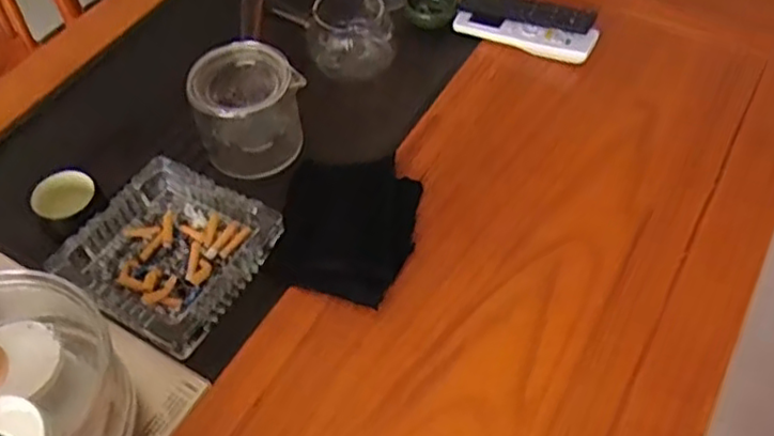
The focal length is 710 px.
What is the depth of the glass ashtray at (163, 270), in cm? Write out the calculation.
Edges: (215, 182), (114, 320)
Actual span ≈ 15.0 cm
Span in the image = sqrt((215 - 114)^2 + (320 - 182)^2) = 171 px
Depth = focal length * actual span / span in the image = 710 * 15.0 / 171 = 62.3 cm
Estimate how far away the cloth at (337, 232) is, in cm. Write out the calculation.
Edges: (391, 156), (354, 303)
Actual span ≈ 13.7 cm
Span in the image = sqrt((391 - 354)^2 + (303 - 156)^2) = 152 px
Depth = focal length * actual span / span in the image = 710 * 13.7 / 152 = 64.0 cm
